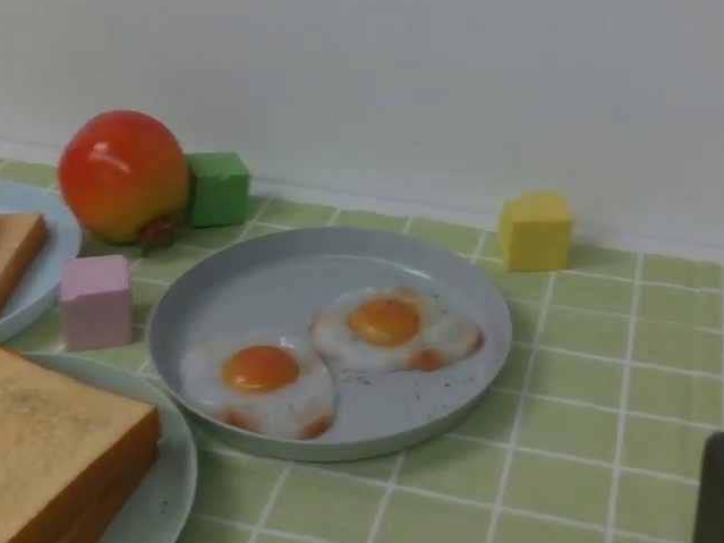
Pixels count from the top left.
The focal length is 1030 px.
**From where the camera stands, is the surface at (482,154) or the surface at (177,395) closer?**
the surface at (177,395)

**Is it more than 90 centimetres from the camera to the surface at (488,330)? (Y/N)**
N

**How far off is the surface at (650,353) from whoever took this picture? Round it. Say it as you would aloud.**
fifty-five centimetres

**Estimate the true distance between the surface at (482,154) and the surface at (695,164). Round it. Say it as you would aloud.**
thirteen centimetres

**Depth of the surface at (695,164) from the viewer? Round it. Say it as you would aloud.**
sixty-one centimetres

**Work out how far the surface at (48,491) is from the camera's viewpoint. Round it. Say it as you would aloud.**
forty centimetres

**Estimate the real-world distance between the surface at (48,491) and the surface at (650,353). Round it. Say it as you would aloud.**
thirty-one centimetres

